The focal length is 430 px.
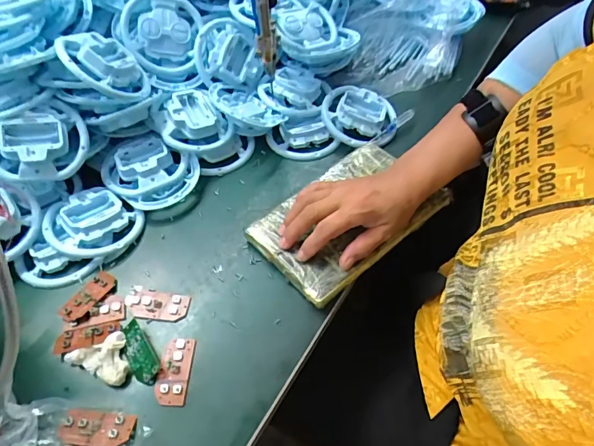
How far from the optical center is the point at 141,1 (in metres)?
0.54

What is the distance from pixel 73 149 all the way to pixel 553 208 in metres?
0.51

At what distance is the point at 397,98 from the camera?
62.9cm

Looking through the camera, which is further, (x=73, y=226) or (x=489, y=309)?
(x=73, y=226)

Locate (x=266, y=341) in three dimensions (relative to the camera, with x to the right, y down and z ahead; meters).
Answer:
(-0.030, 0.116, 0.420)

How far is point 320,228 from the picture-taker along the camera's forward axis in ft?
1.38

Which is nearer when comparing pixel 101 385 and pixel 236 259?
pixel 101 385

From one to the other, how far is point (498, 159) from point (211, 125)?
13.47 inches

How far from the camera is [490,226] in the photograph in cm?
28.9

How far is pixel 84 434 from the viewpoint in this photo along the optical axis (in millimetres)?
362

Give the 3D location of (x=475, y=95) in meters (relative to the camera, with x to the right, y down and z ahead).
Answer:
(0.189, -0.134, 0.449)

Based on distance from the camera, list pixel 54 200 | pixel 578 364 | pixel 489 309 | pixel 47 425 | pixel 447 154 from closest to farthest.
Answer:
pixel 578 364
pixel 489 309
pixel 47 425
pixel 447 154
pixel 54 200

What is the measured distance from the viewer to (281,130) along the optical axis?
0.58 meters

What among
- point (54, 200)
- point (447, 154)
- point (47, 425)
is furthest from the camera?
point (54, 200)

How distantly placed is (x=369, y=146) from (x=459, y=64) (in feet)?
0.82

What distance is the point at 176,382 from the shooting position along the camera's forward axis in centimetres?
39.2

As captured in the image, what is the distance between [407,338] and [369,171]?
0.30 metres

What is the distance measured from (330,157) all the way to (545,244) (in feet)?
1.14

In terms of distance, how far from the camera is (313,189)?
459mm

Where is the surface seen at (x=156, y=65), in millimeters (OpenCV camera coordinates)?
(-180, -201, 544)

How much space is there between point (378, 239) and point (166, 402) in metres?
0.25

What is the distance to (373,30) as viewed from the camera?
2.226ft

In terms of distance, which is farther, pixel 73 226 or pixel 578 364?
pixel 73 226
